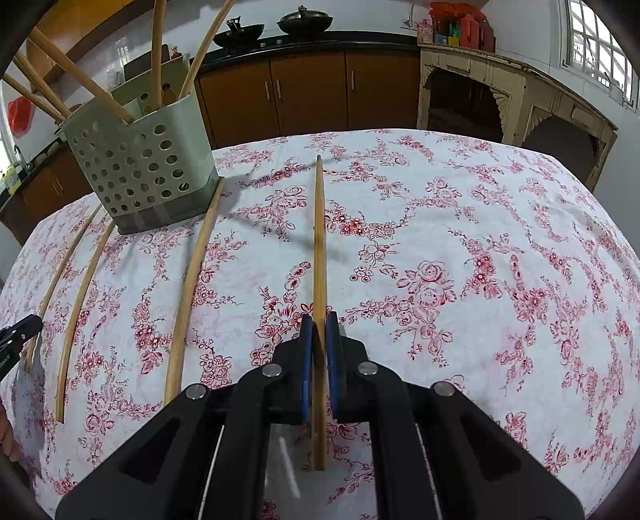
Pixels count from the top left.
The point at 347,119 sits 1211 millimeters from the camera.
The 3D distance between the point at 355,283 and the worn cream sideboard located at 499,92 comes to 833 millimeters.
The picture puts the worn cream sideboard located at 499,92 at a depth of 478 millimeters.
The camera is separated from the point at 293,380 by 71 millimeters.
